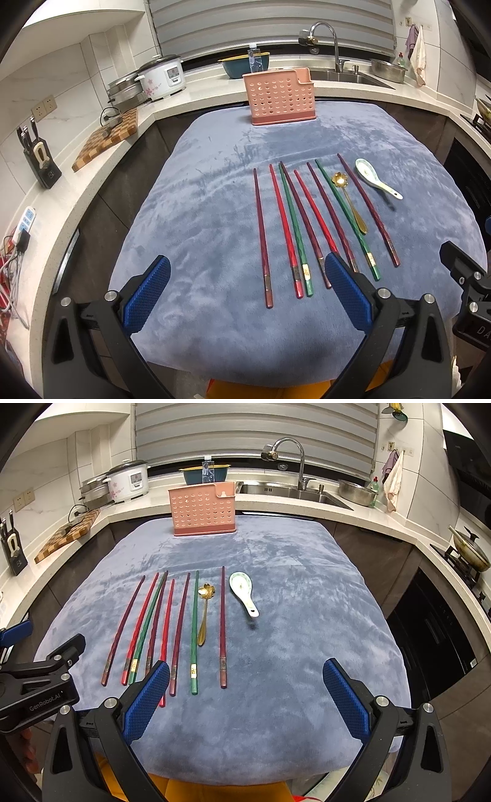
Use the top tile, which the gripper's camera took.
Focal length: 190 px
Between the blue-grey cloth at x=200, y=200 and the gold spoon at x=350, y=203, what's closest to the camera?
The gold spoon is closer.
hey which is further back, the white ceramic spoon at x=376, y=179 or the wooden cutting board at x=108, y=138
It's the wooden cutting board.
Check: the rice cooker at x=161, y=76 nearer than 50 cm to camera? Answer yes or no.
no
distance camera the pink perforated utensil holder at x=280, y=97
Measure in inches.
That's 17.2 in.
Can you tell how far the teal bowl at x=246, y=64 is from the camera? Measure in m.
0.739 m from the camera.
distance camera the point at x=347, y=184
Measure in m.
The point at x=347, y=184 sits about 0.283 m away.
